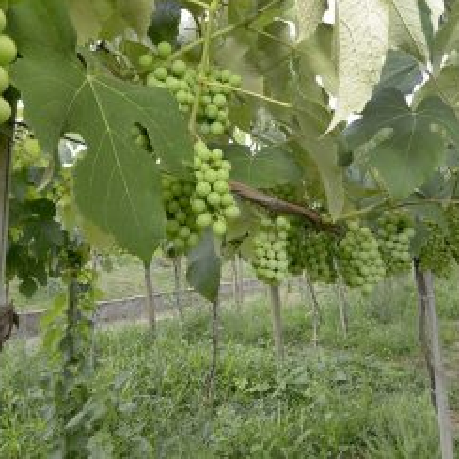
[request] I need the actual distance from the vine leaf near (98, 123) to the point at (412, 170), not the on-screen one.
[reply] 17.1 in
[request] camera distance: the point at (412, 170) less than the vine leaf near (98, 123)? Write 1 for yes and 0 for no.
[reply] 0
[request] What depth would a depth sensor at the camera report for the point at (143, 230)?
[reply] 23.4 in
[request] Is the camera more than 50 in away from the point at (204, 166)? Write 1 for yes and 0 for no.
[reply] 0
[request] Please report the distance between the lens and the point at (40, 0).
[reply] 22.6 in
